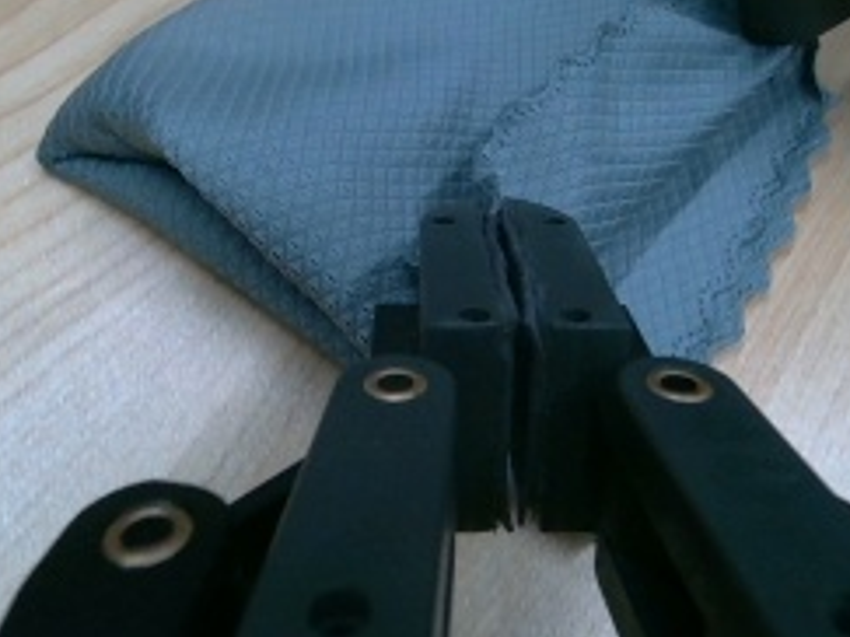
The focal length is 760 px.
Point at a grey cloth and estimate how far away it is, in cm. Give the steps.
Pixel: (449, 54)
Endpoints: (198, 1), (763, 279)
Span in the image = sqrt((763 - 198)^2 + (279 - 1)^2) = 630 px
Real span: about 11.2 cm
Depth = focal length * real span / span in the image = 760 * 11.2 / 630 = 13.5 cm
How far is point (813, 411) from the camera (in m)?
0.13
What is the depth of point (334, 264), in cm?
9.8
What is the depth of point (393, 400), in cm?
6.9
